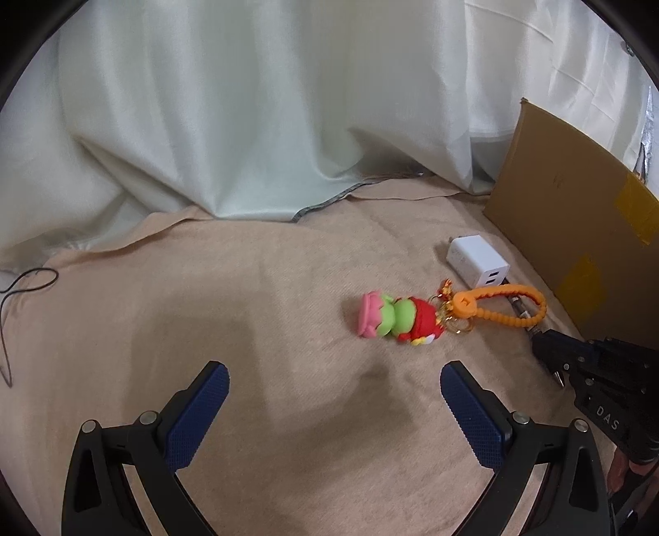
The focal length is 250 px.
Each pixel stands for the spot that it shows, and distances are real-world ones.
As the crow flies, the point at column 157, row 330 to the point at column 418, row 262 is 23 cm.
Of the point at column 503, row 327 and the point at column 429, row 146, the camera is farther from the point at column 429, row 146.
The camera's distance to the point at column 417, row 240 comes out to 24 cm.
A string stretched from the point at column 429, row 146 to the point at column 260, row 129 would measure 18 cm.
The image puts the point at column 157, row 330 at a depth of 16 cm.
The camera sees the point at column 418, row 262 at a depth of 22 cm.
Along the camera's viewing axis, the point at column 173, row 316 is 17 cm out.
